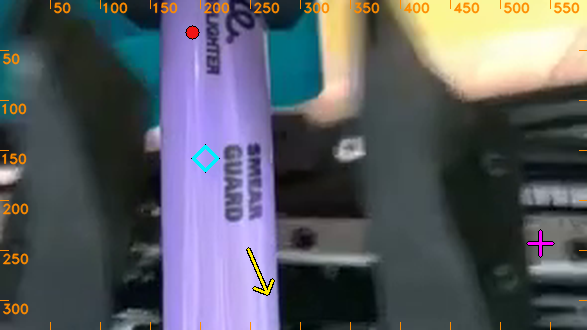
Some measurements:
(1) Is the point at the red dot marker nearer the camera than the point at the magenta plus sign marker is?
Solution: yep
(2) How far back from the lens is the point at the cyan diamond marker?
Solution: It's roughly 9.0 centimetres from the lens.
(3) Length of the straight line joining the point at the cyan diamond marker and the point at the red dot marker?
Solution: About 1.8 centimetres, straight-line.
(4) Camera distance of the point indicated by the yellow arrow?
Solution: Its depth is about 9.2 centimetres.
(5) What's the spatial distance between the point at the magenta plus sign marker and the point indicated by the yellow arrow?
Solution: About 7.9 centimetres.
